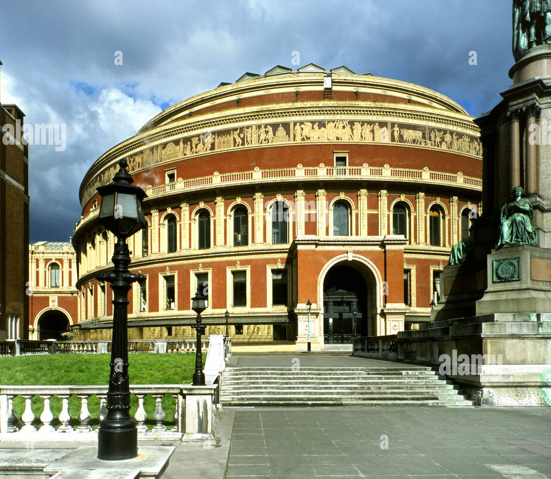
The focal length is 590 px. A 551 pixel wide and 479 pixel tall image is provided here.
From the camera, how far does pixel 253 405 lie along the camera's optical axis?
16173 mm

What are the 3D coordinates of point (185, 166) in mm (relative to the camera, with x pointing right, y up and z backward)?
(-7126, 5791, -46724)

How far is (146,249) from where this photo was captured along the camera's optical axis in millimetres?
49292

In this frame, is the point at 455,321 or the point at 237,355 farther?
the point at 237,355

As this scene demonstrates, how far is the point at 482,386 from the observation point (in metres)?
15.1

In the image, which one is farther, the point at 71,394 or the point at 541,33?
the point at 541,33

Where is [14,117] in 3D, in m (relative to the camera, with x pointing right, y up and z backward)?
(-17.53, 8.18, -40.16)

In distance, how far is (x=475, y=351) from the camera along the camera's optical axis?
15.7 meters

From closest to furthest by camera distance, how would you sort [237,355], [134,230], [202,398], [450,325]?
1. [134,230]
2. [202,398]
3. [450,325]
4. [237,355]

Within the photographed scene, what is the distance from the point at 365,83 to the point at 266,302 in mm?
20790

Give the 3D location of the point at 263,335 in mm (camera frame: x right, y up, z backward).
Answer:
(-814, -6741, -41181)

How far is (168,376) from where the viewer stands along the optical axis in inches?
818

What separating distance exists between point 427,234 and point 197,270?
17314 mm

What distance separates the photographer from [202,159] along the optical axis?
45.7 meters

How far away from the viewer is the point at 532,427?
11.5 m

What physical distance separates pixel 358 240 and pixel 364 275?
8.76 ft

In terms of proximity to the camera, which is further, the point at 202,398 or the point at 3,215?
the point at 3,215

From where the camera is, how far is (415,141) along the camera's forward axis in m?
43.2

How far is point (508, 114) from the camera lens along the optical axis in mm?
17723

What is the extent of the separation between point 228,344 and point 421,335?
11881 millimetres

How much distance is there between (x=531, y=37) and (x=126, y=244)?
16866mm

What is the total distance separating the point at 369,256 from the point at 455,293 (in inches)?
751

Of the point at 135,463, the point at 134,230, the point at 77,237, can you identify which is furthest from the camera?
the point at 77,237
